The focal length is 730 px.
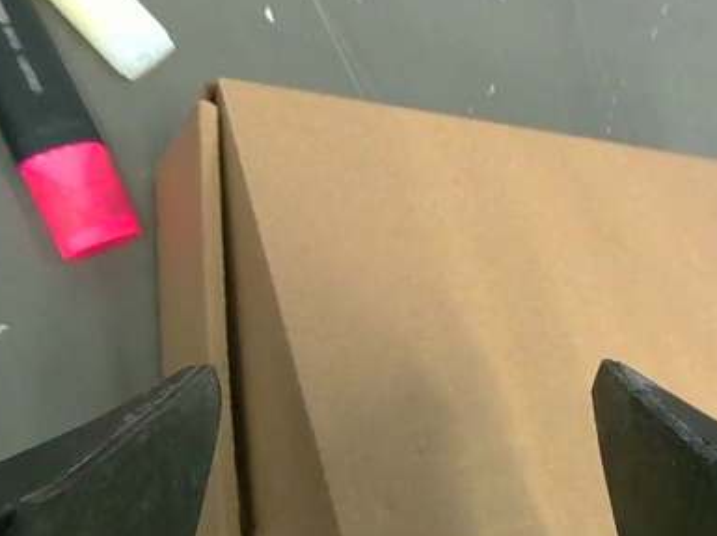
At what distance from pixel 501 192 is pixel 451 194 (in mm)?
21

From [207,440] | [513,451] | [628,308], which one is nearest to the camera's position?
[207,440]

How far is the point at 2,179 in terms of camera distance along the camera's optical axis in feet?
0.780

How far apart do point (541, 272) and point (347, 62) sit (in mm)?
140

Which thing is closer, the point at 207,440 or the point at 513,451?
the point at 207,440

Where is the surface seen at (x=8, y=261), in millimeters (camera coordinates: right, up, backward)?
(-109, 2, -233)

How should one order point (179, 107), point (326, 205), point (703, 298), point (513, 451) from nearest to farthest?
1. point (513, 451)
2. point (326, 205)
3. point (703, 298)
4. point (179, 107)

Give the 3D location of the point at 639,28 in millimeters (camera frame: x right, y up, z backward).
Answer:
(164, 139, -417)

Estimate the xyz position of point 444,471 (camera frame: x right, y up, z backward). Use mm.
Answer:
(20, -48, -167)

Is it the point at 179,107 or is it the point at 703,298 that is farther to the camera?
the point at 179,107

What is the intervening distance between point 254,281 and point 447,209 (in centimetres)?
6.7

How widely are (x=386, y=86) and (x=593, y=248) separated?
4.97 inches

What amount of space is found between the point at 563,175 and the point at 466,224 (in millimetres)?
58

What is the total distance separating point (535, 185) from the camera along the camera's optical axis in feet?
0.809

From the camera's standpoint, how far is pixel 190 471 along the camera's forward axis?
13.2 centimetres

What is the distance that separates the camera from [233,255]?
0.653ft

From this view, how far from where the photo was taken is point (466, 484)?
168 millimetres

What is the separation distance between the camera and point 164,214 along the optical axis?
243 mm

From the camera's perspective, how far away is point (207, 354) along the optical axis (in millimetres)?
199

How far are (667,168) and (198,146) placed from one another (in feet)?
0.626

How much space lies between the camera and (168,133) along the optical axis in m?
0.268

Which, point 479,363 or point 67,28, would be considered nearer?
point 479,363

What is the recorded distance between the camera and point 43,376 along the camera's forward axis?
0.230m
